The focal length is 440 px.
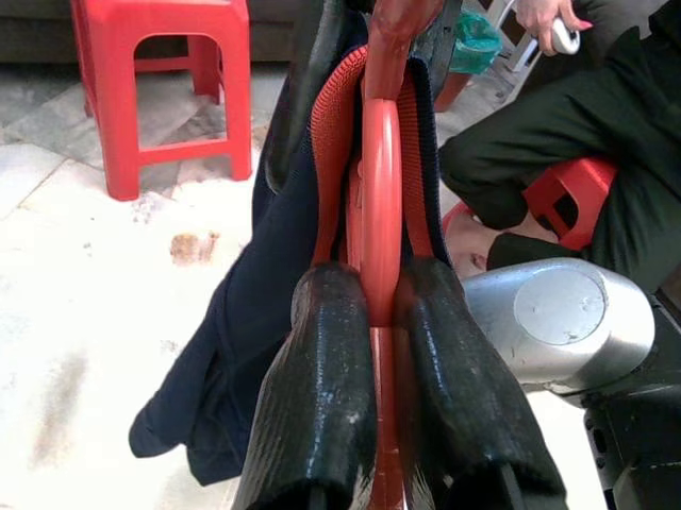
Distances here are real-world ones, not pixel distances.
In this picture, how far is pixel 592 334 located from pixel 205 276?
769 millimetres

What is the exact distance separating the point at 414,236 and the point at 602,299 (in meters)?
0.229

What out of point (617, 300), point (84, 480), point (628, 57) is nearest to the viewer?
point (617, 300)

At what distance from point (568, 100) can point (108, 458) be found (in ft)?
3.272

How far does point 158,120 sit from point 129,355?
0.611 m

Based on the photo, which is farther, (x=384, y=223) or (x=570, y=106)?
(x=570, y=106)

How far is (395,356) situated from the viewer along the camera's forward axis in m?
0.080

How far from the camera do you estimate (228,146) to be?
0.991 m

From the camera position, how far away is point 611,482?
258 mm

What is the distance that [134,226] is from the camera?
0.912 meters

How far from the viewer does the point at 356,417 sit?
2.24 inches

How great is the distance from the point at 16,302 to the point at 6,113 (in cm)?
48.7

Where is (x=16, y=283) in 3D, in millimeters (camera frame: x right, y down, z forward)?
(-600, 48, 786)

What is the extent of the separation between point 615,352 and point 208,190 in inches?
36.24

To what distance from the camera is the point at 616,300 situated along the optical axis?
28.0cm

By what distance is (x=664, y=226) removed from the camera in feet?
2.380

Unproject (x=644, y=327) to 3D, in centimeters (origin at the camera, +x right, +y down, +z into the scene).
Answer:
(19.0, 4.5, 27.2)

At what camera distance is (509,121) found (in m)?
0.791

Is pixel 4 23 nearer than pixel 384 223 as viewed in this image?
No

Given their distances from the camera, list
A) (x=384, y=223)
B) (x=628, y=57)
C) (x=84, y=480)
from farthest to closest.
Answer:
1. (x=628, y=57)
2. (x=84, y=480)
3. (x=384, y=223)

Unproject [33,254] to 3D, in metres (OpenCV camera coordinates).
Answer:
(-0.597, -0.005, 0.824)

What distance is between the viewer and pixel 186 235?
935 mm

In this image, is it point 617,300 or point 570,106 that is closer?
point 617,300
